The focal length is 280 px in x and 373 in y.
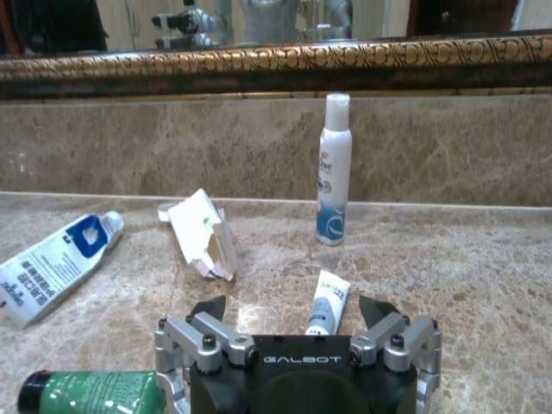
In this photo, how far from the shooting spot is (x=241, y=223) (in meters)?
0.417

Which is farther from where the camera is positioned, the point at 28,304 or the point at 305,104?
the point at 305,104

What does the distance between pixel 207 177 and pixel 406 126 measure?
0.314 m

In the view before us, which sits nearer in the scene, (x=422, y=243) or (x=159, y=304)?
(x=159, y=304)

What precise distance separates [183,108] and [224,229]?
0.222m

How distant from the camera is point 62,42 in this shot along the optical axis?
1303 millimetres

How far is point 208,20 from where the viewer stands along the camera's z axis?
109.4cm

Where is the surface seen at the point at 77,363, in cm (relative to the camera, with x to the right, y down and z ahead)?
(-17.8, 10.1, 24.8)

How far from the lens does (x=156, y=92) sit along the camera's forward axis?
1.460ft

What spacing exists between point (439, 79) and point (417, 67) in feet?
0.112

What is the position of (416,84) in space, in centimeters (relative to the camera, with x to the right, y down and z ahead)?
(18.9, -13.2, 38.2)

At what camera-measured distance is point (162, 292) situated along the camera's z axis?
31.3 cm

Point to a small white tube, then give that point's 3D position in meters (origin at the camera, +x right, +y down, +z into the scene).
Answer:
[329, 302], at (0.050, 0.065, 0.268)

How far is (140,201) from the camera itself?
491 mm

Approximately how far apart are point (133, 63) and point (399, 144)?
41.0 cm

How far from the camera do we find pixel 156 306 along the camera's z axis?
296 millimetres

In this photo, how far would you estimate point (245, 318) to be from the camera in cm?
27.9

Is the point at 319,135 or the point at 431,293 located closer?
the point at 431,293
